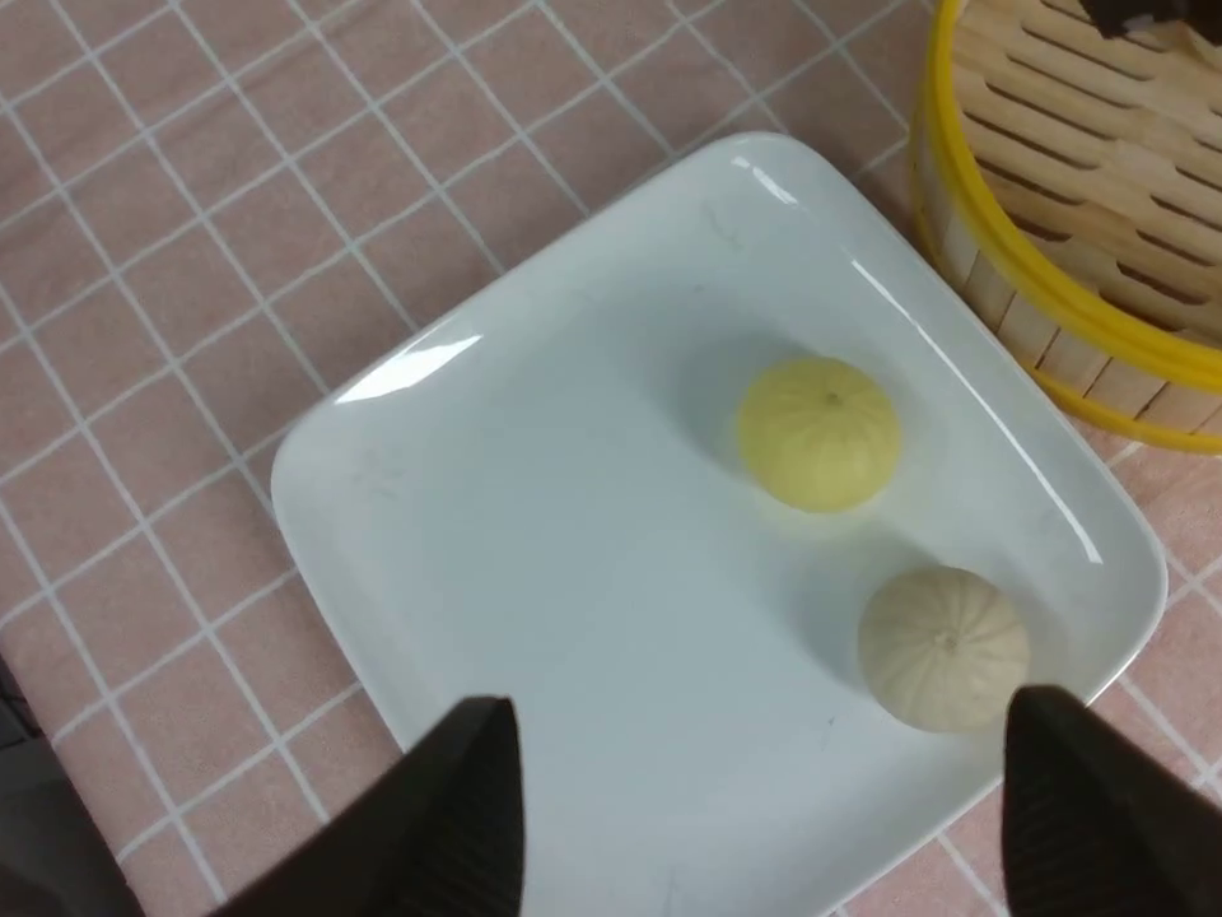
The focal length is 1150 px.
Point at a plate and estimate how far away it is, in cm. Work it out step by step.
Position in the image: (554, 562)
Opposite edges: (509, 274), (924, 839)
Size in the image = √((924 - 509)² + (839 - 274)²) = 701 px
Actual size ≈ 24.9 cm
Distance from the camera = focal length · actual size / size in the image = 1150 · 24.9 / 701 = 40.8 cm
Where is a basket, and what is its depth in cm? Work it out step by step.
Position in the image: (1211, 237)
Opposite edges: (1206, 68), (1206, 451)
Size in the image = 451 - 68 = 383 px
Actual size ≈ 14.6 cm
Distance from the camera = focal length · actual size / size in the image = 1150 · 14.6 / 383 = 43.8 cm
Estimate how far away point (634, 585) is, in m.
0.408
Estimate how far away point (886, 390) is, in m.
0.423
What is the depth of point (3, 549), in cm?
43.3
